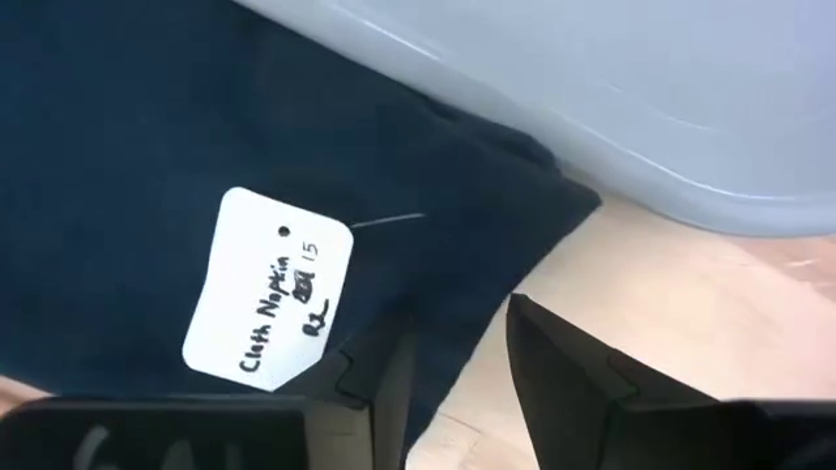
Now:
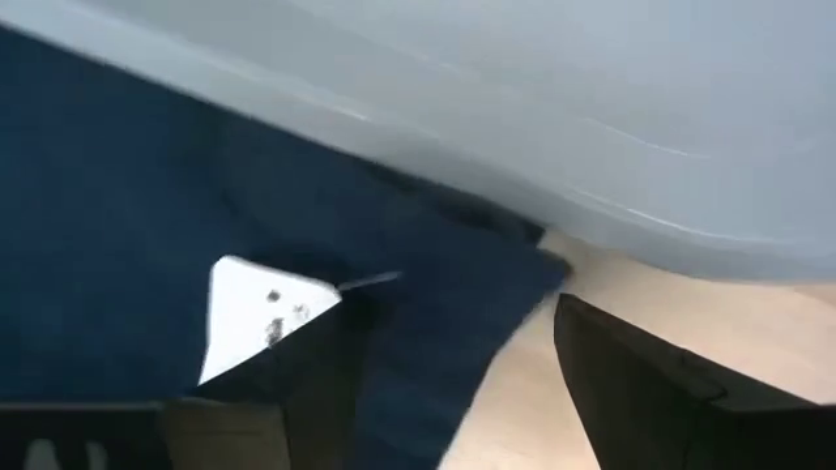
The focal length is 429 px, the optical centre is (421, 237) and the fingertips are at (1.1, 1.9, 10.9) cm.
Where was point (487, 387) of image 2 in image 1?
[484, 343]
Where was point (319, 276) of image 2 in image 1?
[334, 215]
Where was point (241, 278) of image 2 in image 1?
[249, 211]
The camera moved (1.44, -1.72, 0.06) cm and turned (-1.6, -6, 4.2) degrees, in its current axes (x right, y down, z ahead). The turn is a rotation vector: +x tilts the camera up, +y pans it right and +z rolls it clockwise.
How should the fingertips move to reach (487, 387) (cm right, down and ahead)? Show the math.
Match in image 1: (484, 343)
Lens distortion: small
Without the rotation = (484, 343) rotated by (1.6, 6, -4.2) degrees = (538, 326)
Parallax in y = 326 - 387 = -61 px
Pixels from centre = 326 - 237 = 89 px
Depth = (focal length * move down - pixels from centre * move ahead) / parallax = (429 * (-1.72) - 89 * 0.06) / (-61) = (-737.88 - 5.34) / (-61) = -743.22 / (-61) = 12.2 cm
Right of the camera = (x - centre x) * depth / focal length = (487 - 421) * 12.2 / 429 = 1.9 cm
Down from the camera = (y - centre y) * depth / focal length = (387 - 237) * 12.2 / 429 = 4.3 cm
From the fingertips = (right, down, depth) - fingertips = (1.9, 4.3, 12.2) - (1.1, 1.9, 10.9) = (0.8, 2.4, 1.3) cm
Between the fingers? no
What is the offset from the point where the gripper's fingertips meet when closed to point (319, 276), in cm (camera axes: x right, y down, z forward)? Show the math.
Match in image 1: (334, 215)
Lens distortion: small
Without the rotation = (334, 215) rotated by (1.6, 6, -4.2) degrees = (378, 208)
Parallax in y = 208 - 276 = -68 px
Pixels from centre = 208 - 237 = -29 px
Depth = (focal length * move down - pixels from centre * move ahead) / parallax = (429 * (-1.72) - (-29) * 0.06) / (-68) = (-737.88 - (-1.74)) / (-68) = -736.14 / (-68) = 10.8 cm
Right of the camera = (x - centre x) * depth / focal length = (319 - 421) * 10.8 / 429 = -2.6 cm
Down from the camera = (y - centre y) * depth / focal length = (276 - 237) * 10.8 / 429 = 1.0 cm
From the fingertips = (right, down, depth) - fingertips = (-2.6, 1.0, 10.8) - (1.1, 1.9, 10.9) = (-3.7, -0.9, -0.1) cm
Between the fingers? maybe
